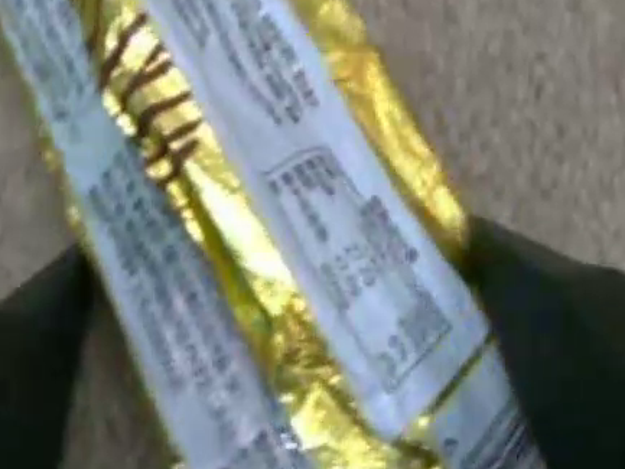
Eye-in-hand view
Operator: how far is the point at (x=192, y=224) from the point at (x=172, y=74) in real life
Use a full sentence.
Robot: In the real scene, the point at (x=172, y=74) and the point at (x=192, y=224) are separated by 2.0 cm, point to point.
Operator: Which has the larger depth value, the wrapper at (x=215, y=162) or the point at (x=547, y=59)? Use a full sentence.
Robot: Between the wrapper at (x=215, y=162) and the point at (x=547, y=59), the object deeper in the scene is the point at (x=547, y=59).
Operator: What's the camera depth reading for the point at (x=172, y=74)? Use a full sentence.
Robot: The point at (x=172, y=74) sits 12.3 cm from the camera.
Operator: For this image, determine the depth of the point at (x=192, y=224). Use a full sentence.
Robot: The range from the camera to the point at (x=192, y=224) is 12.0 cm.
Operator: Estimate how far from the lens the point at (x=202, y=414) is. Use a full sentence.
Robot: In camera coordinates, the point at (x=202, y=414) has a depth of 11.7 cm.
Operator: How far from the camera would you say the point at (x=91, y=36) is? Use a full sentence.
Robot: The image puts the point at (x=91, y=36) at a depth of 12.6 cm.
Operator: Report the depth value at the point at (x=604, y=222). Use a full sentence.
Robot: The point at (x=604, y=222) is at a depth of 14.3 cm.
